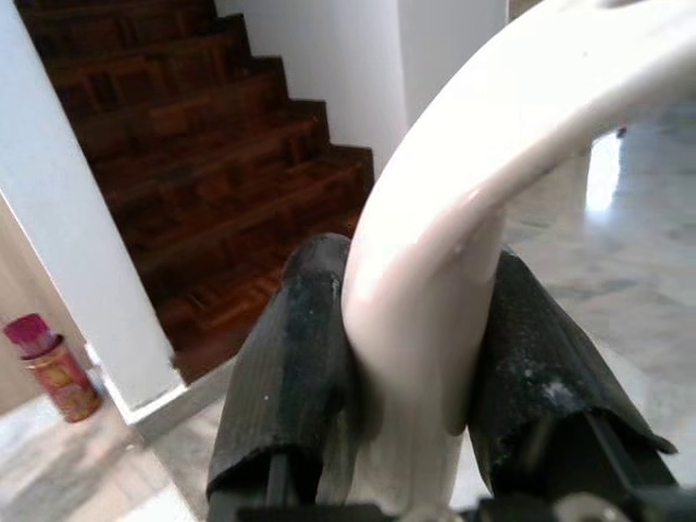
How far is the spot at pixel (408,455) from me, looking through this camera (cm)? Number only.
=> 7.4
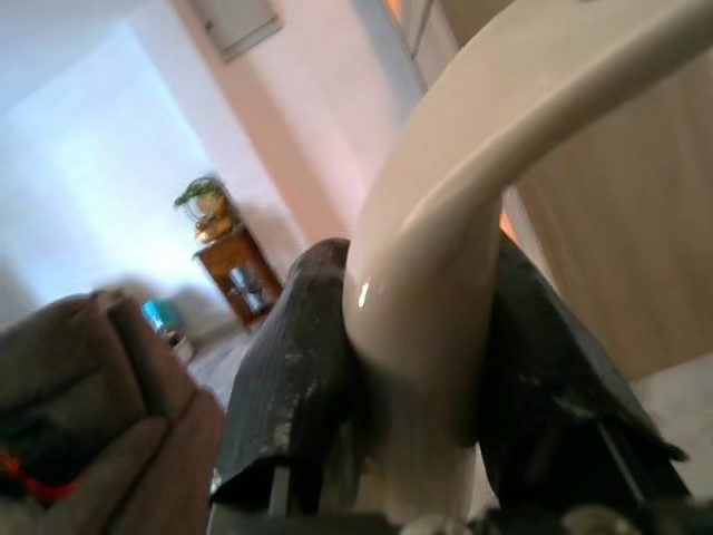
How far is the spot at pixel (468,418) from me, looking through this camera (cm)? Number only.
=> 7.0
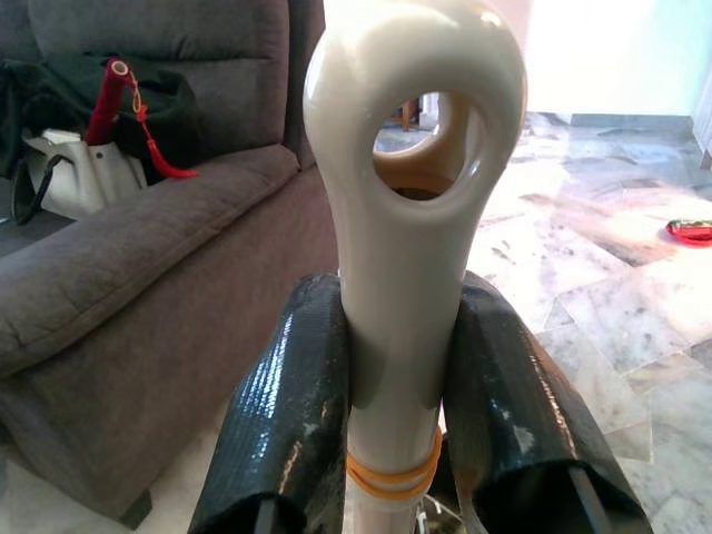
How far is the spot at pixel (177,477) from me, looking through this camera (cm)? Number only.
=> 92.2
